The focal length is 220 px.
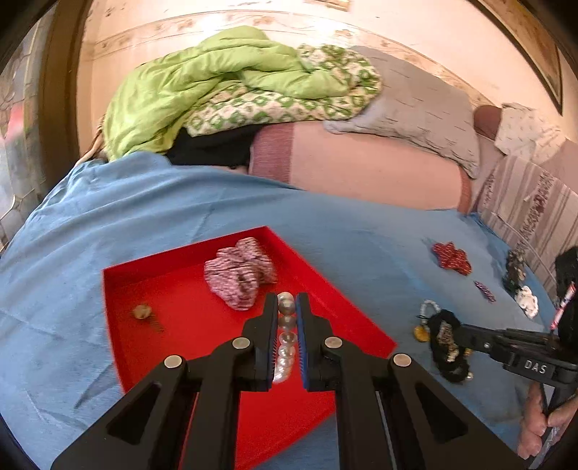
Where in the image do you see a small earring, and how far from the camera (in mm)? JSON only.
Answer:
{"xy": [143, 312], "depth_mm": 191}

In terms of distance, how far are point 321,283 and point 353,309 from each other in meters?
0.050

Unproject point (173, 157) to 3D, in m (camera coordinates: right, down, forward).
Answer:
(-0.304, -0.224, 0.503)

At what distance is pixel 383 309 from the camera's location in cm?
27.1

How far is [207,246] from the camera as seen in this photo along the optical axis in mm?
272

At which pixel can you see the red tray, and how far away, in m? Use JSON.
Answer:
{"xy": [119, 282], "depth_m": 0.206}

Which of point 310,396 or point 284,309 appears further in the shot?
point 310,396

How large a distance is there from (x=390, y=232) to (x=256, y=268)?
12.77 inches

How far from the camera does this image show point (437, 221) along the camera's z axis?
1.832ft

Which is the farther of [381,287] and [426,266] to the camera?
[426,266]

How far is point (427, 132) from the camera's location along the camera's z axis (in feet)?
1.766

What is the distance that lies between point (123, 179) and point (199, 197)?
223 mm

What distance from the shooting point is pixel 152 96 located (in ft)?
1.373

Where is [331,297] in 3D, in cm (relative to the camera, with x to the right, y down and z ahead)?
(5.1, 6.5, 24.9)

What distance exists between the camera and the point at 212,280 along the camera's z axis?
0.238 metres

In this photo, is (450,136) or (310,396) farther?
(450,136)

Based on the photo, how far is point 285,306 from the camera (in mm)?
117

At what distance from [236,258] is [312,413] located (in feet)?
0.610

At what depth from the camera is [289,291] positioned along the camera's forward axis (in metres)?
0.270
